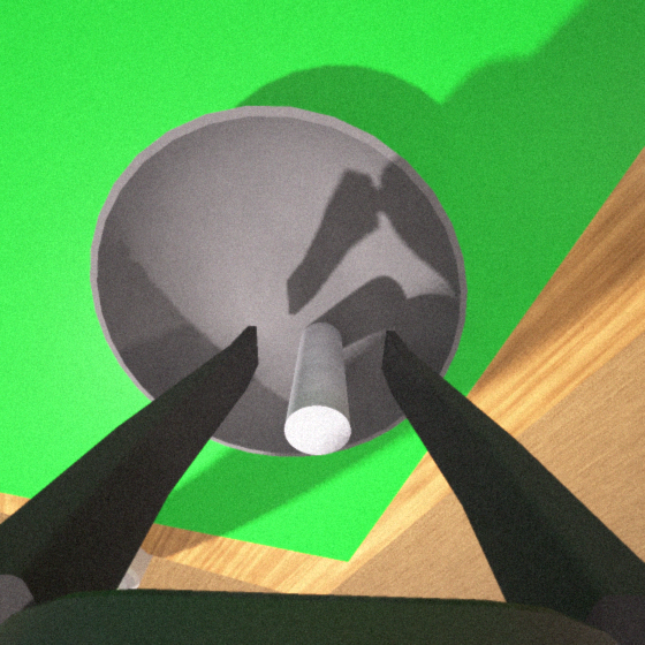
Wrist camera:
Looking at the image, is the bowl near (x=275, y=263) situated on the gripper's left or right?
Going by the photo, left.

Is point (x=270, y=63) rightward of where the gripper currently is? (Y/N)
N.

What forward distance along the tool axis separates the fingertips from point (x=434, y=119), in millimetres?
Still 30 mm.

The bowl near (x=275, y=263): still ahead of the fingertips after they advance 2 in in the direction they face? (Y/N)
N.

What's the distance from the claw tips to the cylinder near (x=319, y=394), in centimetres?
It measures 3.9 cm.

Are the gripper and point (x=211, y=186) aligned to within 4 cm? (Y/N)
N.

